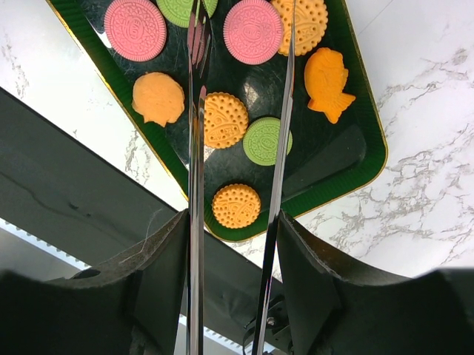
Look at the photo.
(1) Between the orange fish-shaped cookie near [326, 74] and the ridged orange cookie near [235, 203], which has the smaller pixel column number, counting from the image's left edge: the ridged orange cookie near [235, 203] or the orange fish-shaped cookie near [326, 74]?
Solution: The ridged orange cookie.
(2) Sweeping your eyes right to left across the picture, which one do you see second, the round pink cookie near [134, 22] or the green cookie near [261, 138]?
Solution: The round pink cookie.
(3) Which direction, left or right as seen in the image, should the green cookie near [261, 138] be nudged to get it closer to the round pink cookie near [134, 22]?
Solution: Left.
(4) Would the orange fish-shaped cookie near [326, 74] appear on the left or right if this photo were shown mirrored?
Solution: Left.
